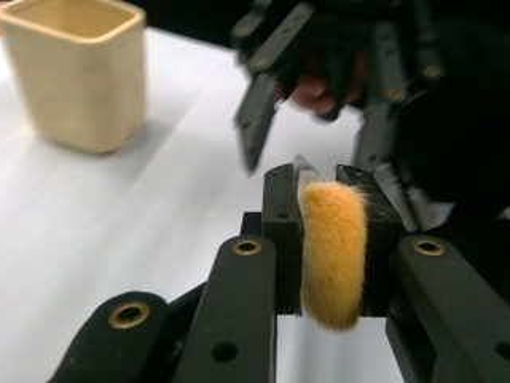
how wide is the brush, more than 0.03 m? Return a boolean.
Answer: False
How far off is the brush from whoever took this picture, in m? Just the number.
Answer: 0.08
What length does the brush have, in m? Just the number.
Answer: 0.03
